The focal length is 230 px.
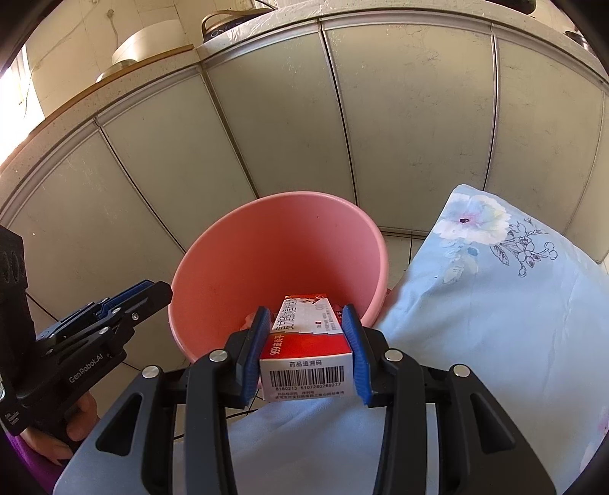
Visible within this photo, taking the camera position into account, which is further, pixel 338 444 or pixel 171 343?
pixel 171 343

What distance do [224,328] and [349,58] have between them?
59.3 cm

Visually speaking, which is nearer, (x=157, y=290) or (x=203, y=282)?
(x=157, y=290)

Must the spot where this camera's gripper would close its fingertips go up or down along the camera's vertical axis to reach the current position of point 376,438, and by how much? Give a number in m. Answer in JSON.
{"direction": "down", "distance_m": 0.084}

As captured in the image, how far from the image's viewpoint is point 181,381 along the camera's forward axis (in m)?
0.066

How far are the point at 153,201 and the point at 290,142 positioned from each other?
0.421 meters

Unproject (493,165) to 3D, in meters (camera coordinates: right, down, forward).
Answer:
(0.497, -0.225, 0.439)

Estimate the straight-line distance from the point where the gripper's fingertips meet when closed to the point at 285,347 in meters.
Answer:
0.035

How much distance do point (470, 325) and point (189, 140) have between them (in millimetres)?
710

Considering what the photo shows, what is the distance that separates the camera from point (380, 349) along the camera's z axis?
0.269ft

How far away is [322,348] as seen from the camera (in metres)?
0.093

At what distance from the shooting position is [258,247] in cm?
31.9

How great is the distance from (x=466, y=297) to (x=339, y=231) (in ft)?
0.537

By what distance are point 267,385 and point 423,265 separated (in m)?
0.160

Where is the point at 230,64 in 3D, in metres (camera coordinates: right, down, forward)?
(-0.211, -0.525, 0.479)

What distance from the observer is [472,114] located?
1.234 feet

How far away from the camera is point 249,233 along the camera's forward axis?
0.306 meters

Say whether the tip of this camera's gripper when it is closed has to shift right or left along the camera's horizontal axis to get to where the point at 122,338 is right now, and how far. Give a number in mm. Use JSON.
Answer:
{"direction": "left", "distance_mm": 106}

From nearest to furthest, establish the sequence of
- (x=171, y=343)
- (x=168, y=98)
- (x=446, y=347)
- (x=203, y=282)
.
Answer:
(x=446, y=347) → (x=203, y=282) → (x=168, y=98) → (x=171, y=343)

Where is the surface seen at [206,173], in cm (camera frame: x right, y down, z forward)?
(-29.6, -23.3, 63.1)

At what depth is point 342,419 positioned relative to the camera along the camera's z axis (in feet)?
0.406

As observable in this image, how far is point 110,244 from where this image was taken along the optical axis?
0.390 metres

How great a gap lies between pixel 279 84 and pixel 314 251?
48.1 centimetres

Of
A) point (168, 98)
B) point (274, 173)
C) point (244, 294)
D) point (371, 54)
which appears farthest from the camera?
point (274, 173)

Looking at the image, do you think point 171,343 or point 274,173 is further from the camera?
point 274,173

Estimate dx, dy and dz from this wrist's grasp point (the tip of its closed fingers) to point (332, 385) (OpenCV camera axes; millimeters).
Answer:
(10, 20, -43)

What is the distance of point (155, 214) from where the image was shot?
50.2 cm
